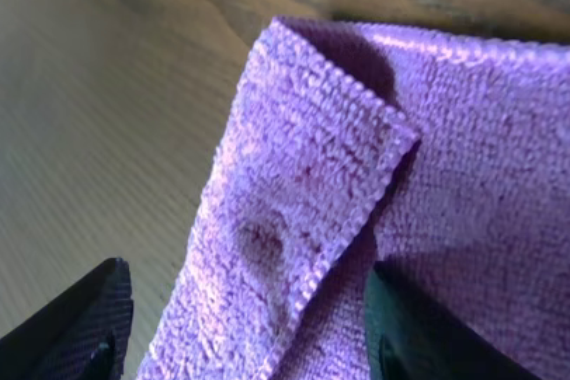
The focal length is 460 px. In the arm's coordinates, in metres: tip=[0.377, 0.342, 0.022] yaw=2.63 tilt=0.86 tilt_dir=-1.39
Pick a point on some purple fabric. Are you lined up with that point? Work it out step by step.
Purple fabric: at (476, 160)
Going straight down, the gripper lands at: (270, 291)
Gap right in the image ≈ 0.043 m
Gap up in the image ≈ 0.028 m
Image right, in the arm's axes = (cos(yaw), sin(yaw)) = (cos(2.63), sin(2.63)) = (-0.872, 0.490)
Image up, in the arm's axes = (-sin(yaw), cos(yaw)) = (-0.490, -0.872)
Move = gap right × image right + gap up × image up = 0.043 × (-0.872, 0.490) + 0.028 × (-0.490, -0.872) = (-0.051, -0.003) m
New position = tip + move = (0.377, 0.342) + (-0.051, -0.003) = (0.326, 0.339) m
Distance to move = √((-0.051)² + (-0.003)²) = 0.051 m
Lined up (within 0.02 m)? 0.051 ≥ 0.02, so no
